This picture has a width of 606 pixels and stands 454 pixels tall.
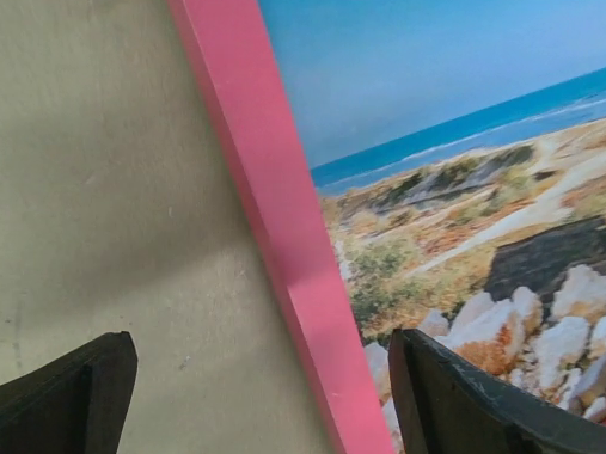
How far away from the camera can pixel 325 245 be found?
181mm

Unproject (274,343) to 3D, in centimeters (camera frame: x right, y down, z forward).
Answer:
(-1.2, 4.8, 20.9)

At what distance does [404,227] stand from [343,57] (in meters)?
0.074

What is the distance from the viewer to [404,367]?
142 millimetres

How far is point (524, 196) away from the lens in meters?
0.244

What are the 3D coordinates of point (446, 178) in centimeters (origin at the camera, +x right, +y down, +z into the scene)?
(6.2, -2.1, 22.4)

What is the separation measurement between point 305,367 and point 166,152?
10.3cm

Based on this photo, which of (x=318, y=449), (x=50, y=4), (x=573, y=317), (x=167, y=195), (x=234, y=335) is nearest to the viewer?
(x=50, y=4)

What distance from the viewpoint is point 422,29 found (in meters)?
0.203

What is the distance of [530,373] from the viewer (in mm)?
274

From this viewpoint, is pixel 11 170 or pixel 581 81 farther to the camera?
pixel 581 81

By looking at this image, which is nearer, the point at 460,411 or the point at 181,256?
the point at 460,411

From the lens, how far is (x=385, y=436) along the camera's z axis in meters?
0.217

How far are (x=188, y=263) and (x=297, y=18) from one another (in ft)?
0.311

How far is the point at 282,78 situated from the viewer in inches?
7.31

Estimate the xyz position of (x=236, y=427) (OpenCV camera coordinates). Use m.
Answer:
(-0.028, 0.084, 0.210)

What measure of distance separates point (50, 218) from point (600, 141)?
250 mm

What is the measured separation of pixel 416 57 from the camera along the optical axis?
205 millimetres

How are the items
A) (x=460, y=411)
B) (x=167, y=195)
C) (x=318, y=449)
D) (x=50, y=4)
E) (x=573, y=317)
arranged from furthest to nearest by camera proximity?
1. (x=573, y=317)
2. (x=318, y=449)
3. (x=167, y=195)
4. (x=50, y=4)
5. (x=460, y=411)

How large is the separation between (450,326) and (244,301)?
10.3 cm

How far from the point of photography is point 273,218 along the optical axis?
170mm

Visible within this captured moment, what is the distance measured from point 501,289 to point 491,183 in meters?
0.054

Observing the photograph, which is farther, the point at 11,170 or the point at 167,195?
the point at 167,195
